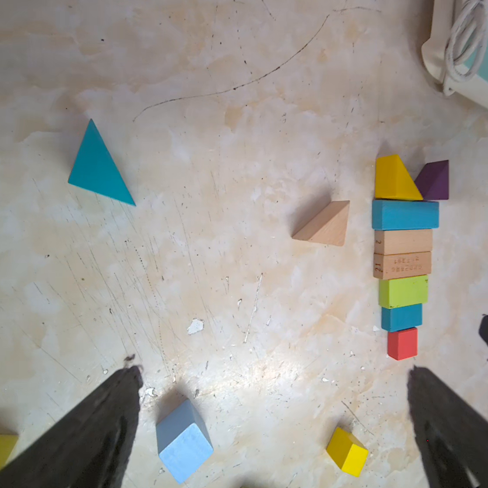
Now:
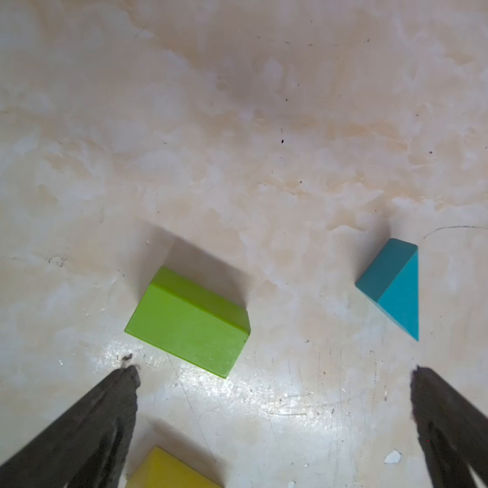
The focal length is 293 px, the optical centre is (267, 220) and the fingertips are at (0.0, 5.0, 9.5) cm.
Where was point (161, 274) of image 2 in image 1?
out of view
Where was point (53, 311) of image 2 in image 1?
out of view
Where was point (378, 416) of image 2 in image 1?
[162, 296]
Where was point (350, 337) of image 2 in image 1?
[96, 236]
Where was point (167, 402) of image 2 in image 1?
out of view
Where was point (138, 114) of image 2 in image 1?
out of view
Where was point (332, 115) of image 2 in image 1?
out of view
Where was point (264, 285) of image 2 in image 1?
out of view
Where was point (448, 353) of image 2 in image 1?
[207, 216]
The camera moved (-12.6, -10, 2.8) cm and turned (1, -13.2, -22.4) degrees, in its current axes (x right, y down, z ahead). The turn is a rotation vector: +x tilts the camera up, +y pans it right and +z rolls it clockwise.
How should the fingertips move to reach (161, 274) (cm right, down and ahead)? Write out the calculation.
Match in image 1: out of view, so can't triangulate
Estimated depth ≈ 16.5 cm
Right of the camera ≈ -6.0 cm
Down from the camera ≈ 2.8 cm
From the fingertips = (right, down, depth) − fingertips = (-6.0, 2.8, 16.5) − (0.0, 5.0, 9.5) = (-6.0, -2.2, 7.0) cm
If I closed now, would that point be between the fingertips? no
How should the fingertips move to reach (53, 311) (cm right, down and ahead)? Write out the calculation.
Match in image 1: out of view, so can't triangulate
Estimated depth ≈ 17.0 cm
Right of the camera ≈ -12.4 cm
Down from the camera ≈ 5.0 cm
From the fingertips = (right, down, depth) − fingertips = (-12.4, 5.0, 17.0) − (0.0, 5.0, 9.5) = (-12.4, 0.0, 7.5) cm
If I closed now, would that point be between the fingertips? no
